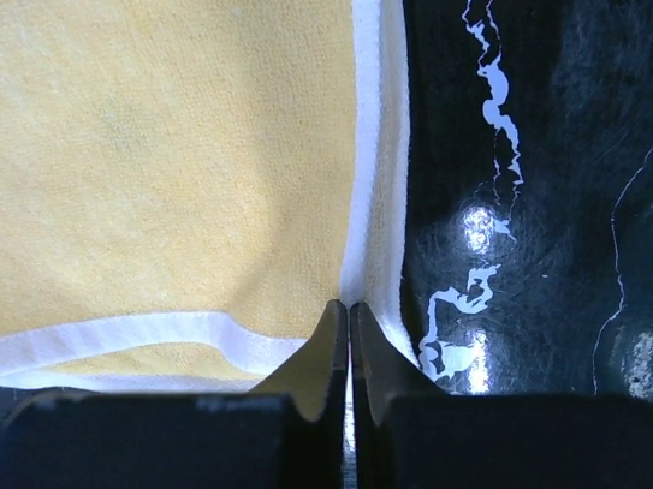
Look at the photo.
Q: Please find the distance between the towel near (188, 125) and the gripper's fingertips. Report lengths in m. Tell me briefly.
A: It measures 0.076 metres.
